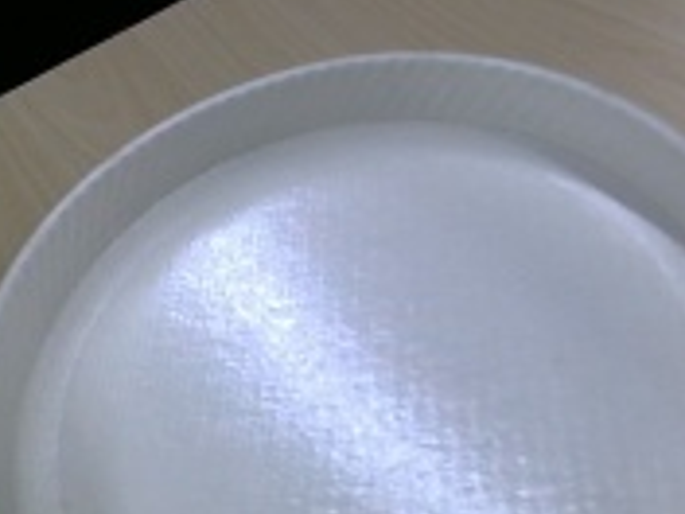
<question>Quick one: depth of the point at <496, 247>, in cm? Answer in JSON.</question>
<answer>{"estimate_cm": 8.3}</answer>
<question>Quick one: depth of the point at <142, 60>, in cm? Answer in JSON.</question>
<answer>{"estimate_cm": 51.8}</answer>
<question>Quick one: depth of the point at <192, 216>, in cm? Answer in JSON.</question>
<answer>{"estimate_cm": 9.0}</answer>
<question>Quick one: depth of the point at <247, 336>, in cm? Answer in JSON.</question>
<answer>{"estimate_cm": 8.0}</answer>
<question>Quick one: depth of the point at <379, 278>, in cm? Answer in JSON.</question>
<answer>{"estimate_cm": 8.2}</answer>
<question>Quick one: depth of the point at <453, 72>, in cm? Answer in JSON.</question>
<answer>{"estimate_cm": 9.1}</answer>
